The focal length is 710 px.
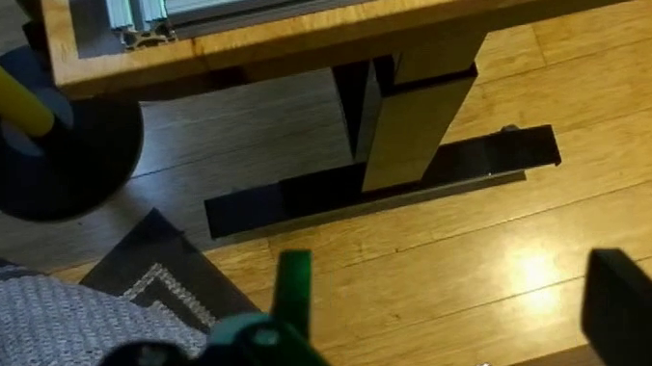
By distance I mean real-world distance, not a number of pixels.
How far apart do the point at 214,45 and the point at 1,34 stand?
112.4cm

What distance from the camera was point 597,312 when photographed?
16.1 cm

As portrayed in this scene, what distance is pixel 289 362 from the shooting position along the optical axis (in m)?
0.113

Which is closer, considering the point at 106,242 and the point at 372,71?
the point at 372,71

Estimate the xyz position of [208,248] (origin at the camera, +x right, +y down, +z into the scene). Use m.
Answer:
(-0.221, 0.124, 1.327)

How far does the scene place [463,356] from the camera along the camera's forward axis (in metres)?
1.287

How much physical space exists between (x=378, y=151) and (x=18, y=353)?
2.149 feet

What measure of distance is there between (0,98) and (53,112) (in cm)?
20.1

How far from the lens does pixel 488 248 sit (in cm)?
132.4

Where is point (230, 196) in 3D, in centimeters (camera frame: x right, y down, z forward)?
(-16.6, 2.5, 121.8)

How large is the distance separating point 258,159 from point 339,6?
0.882 meters

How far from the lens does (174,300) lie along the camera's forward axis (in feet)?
4.262

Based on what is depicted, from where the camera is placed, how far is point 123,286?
51.47 inches

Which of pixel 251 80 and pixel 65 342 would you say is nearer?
pixel 251 80

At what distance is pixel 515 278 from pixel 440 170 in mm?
262

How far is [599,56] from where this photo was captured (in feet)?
4.592

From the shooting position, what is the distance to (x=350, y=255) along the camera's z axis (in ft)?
4.327

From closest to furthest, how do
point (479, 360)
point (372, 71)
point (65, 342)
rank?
point (372, 71)
point (65, 342)
point (479, 360)

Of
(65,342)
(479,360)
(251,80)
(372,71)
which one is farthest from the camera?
(479,360)

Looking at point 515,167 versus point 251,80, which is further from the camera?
point 515,167

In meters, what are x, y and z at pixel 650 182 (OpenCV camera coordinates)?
(0.614, 0.000, 1.350)

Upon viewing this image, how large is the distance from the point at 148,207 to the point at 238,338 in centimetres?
127.4

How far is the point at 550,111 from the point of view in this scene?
1.377 meters
